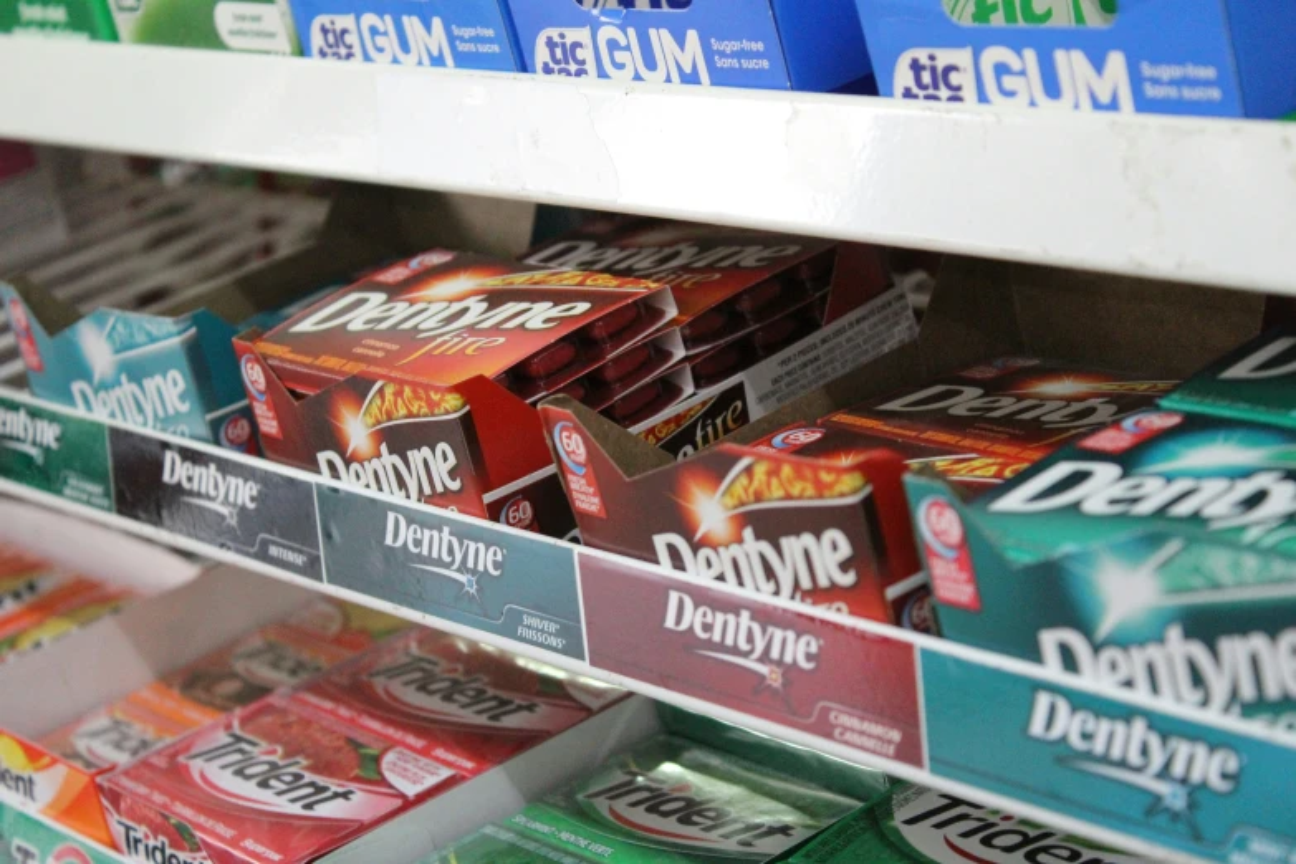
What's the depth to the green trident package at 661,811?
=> 18.9 in from the camera.
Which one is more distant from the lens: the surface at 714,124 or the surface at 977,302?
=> The surface at 977,302, it's more distant.
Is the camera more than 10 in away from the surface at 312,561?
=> yes
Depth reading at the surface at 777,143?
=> It's roughly 14.7 in from the lens.
